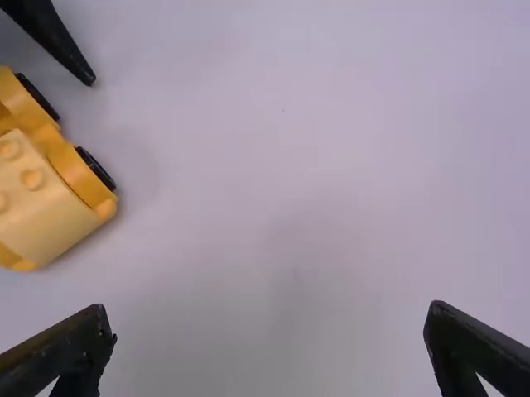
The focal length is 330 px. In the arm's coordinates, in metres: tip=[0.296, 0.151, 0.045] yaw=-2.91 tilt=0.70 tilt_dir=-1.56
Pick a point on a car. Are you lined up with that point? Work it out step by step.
Car: pixel (41, 194)
Where the gripper would land if it went straight down: (240, 301)
Gap right in the image ~ -0.087 m
Gap up in the image ~ 0.046 m
Image right, in the arm's axes = (cos(yaw), sin(yaw)) = (cos(-2.91), sin(-2.91)) = (-0.973, -0.230)
Image up, in the arm's axes = (-sin(yaw), cos(yaw)) = (0.230, -0.973)
Move = gap right * image right + gap up * image up = -0.087 * (-0.973, -0.230) + 0.046 * (0.230, -0.973) = (0.095, -0.025) m
New position = tip + move = (0.296, 0.151) + (0.095, -0.025) = (0.391, 0.126) m
Length of the move = sqrt(0.095**2 + (-0.025)**2) = 0.098 m
Lined up (within 0.02 m)? 0.098 >= 0.02, so no
